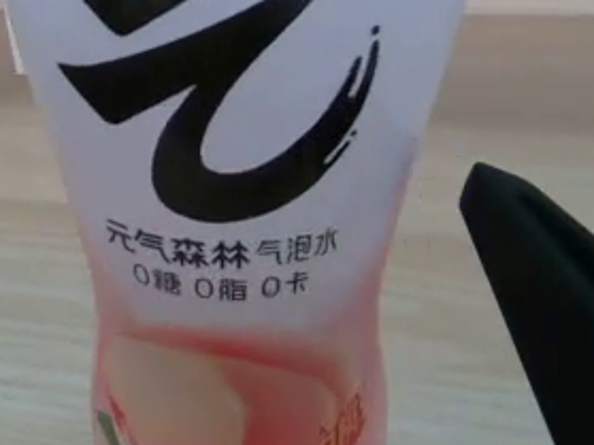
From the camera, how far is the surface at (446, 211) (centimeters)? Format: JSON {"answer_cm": 27.4}
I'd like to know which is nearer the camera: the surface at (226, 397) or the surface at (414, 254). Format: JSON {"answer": "surface at (226, 397)"}
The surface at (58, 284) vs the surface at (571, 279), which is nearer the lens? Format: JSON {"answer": "surface at (571, 279)"}
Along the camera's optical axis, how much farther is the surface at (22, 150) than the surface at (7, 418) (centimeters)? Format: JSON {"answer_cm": 11.4}
